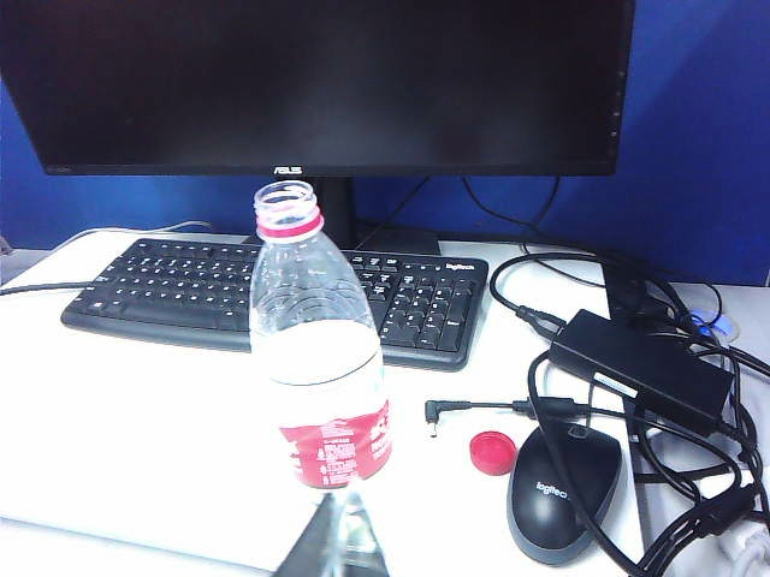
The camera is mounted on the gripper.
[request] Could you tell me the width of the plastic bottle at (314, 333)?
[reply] Approximately 6.6 centimetres.
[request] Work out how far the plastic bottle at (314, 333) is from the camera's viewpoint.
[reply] 28.5 centimetres or so.
